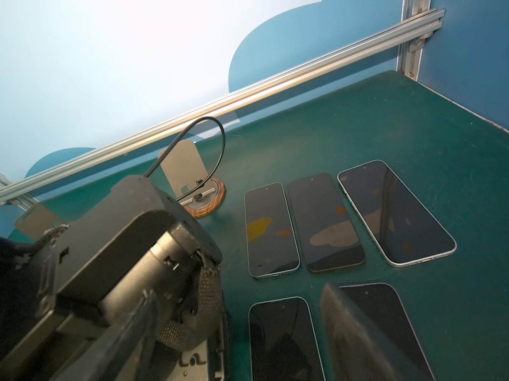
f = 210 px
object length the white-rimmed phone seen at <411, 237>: 14.9 cm
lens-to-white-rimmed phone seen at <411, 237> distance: 25.0 cm
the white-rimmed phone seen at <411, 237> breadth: 7.5 cm
